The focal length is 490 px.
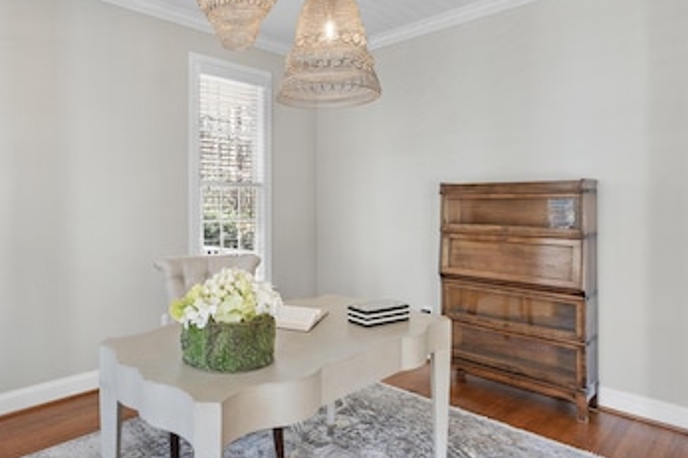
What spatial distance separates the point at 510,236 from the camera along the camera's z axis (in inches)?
136

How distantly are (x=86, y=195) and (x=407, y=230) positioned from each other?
2535 millimetres

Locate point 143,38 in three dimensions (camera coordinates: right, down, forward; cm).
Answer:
(-145, -137, 321)

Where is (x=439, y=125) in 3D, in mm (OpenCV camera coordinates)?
(685, -824, 4037)

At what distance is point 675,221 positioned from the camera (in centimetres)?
325

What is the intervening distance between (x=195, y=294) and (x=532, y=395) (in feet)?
9.10

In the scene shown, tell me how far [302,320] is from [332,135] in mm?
2844

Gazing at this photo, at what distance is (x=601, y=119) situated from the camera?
11.2ft

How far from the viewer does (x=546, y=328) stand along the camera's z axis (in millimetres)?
3389

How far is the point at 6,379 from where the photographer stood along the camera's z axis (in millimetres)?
2581

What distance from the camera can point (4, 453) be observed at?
2.20m

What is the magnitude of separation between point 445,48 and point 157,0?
222 cm

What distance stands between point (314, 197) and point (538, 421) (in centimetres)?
255

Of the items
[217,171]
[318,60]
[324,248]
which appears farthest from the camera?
[324,248]

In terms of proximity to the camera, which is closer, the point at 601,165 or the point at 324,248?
the point at 601,165

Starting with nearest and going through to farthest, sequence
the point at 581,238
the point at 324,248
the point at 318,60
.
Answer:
the point at 318,60 < the point at 581,238 < the point at 324,248

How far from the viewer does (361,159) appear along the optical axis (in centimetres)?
447

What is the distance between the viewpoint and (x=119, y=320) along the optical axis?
10.4 feet

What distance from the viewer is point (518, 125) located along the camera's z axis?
146 inches

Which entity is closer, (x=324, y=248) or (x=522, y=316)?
(x=522, y=316)

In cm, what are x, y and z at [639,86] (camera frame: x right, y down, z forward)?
(167, -86, 330)

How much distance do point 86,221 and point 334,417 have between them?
196cm

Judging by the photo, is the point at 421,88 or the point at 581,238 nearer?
the point at 581,238
